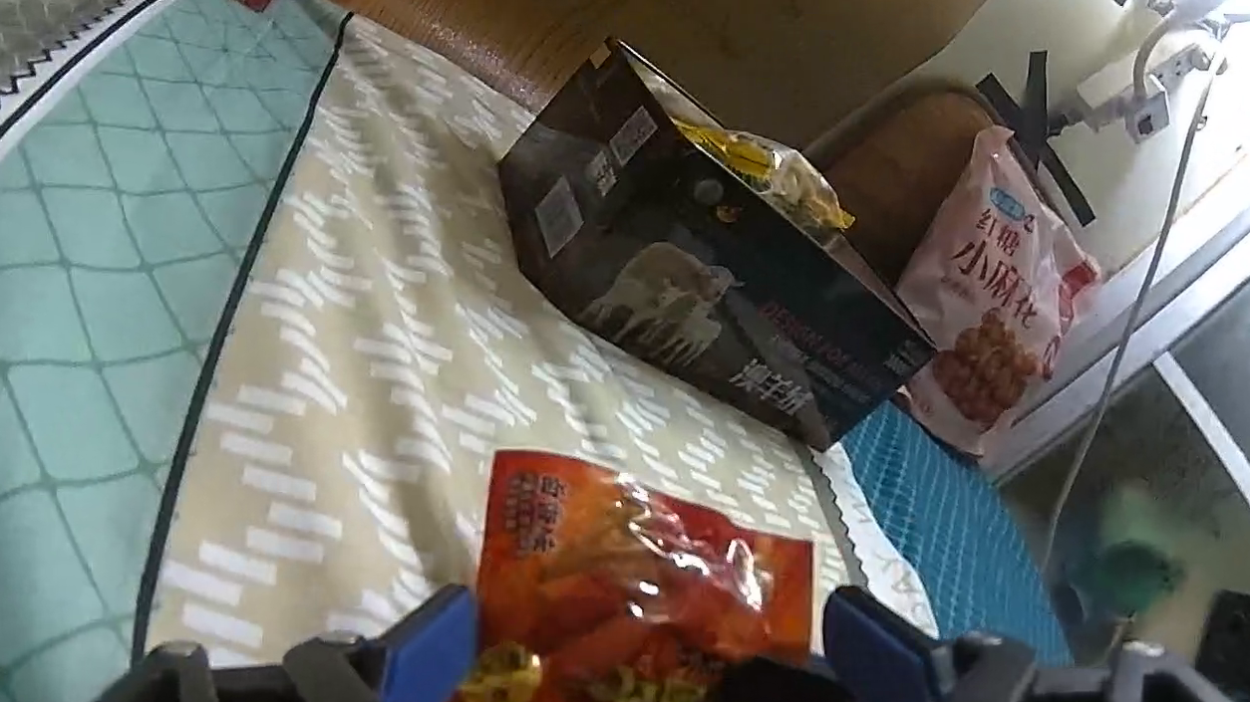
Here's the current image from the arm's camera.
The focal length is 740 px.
> To get the dark box at (635,230) over to the pink biscuit bag at (995,284), would it have to go right or left in the image?
right
> Compared with the pink biscuit bag at (995,284), is the red snack packet at (619,598) down or up in the picture?
down
> quick one: does the pink biscuit bag at (995,284) move right or left to get to the red snack packet at (619,598)?
left
